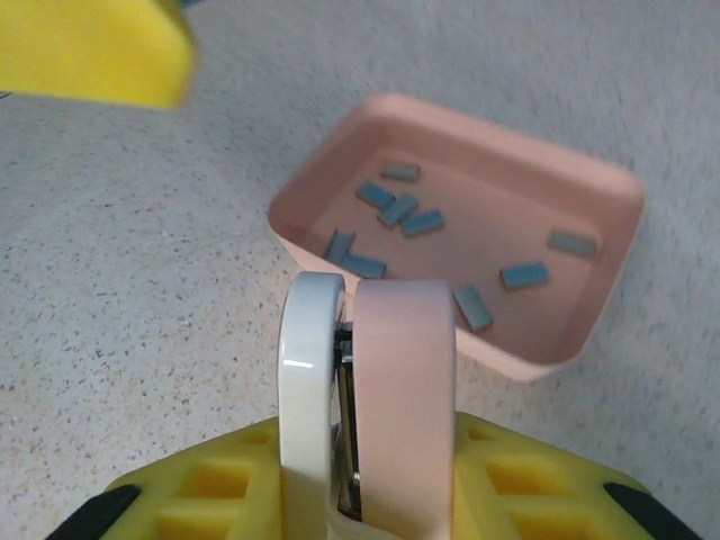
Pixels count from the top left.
| est. distance the surface at [577, 426] to the pink tray at [613, 214] | 12.2 centimetres. |
| more distant of the stapler at [371, 383] / the surface at [56, 115] | The surface at [56, 115]. |
| farther from camera (the surface at [532, 455] vs the pink tray at [613, 214]) | The pink tray at [613, 214]. |
| range to the surface at [497, 402] | 22.7 centimetres. |
| sensor-to-surface at [78, 502] distance | 22.3 centimetres. |
| distance camera to the surface at [582, 205] | 26.5 centimetres. |
| the surface at [480, 192] observed depth | 29.3 centimetres. |
| depth reading for the surface at [577, 426] | 21.7 centimetres. |
